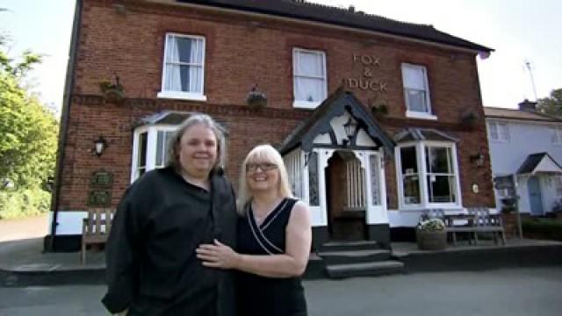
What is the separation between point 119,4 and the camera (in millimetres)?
9125

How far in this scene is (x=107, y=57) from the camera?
29.1 ft

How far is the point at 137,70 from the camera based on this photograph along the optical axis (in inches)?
356

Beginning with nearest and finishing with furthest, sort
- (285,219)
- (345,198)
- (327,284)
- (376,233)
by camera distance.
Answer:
(285,219), (327,284), (376,233), (345,198)

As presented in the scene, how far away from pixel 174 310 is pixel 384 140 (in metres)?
7.69

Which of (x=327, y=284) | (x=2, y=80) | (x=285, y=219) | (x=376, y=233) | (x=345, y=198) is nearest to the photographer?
(x=285, y=219)

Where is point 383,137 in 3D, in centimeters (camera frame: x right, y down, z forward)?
(250, -51, 859)

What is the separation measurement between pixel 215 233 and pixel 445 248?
26.1ft

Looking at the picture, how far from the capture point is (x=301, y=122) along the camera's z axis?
10023 millimetres

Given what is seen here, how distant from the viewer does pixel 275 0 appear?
12508 mm

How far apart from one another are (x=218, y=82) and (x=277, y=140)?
2257mm

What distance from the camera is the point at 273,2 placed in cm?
1209

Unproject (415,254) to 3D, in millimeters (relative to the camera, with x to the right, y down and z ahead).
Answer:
(3003, 2142, 7820)

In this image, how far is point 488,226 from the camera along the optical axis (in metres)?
9.40

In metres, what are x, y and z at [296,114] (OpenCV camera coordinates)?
(0.44, -1.25, 10.08)

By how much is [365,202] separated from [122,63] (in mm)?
7053

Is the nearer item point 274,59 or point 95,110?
point 95,110

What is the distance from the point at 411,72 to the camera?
11.8 metres

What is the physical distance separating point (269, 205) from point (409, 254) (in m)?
6.78

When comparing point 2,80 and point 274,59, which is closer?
point 274,59

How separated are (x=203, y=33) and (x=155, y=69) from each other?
66.0 inches

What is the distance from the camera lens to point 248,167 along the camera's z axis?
6.70ft
